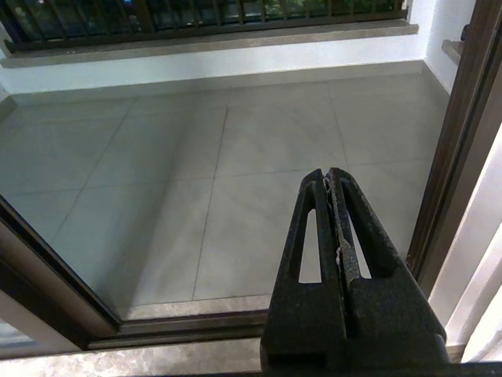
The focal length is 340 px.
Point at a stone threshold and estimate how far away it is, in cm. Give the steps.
Position in the image: (388, 28)
Edges: (0, 61), (417, 25)
Size in pixels = √((417 - 0)² + (61 - 25)²) = 419 px
Physical size ≈ 253.2 cm
Distance from the camera = focal length · physical size / size in pixels = 340 · 253.2 / 419 = 205.5 cm
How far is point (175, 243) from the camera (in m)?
1.316
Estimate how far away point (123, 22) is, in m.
2.026
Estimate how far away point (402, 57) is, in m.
2.188
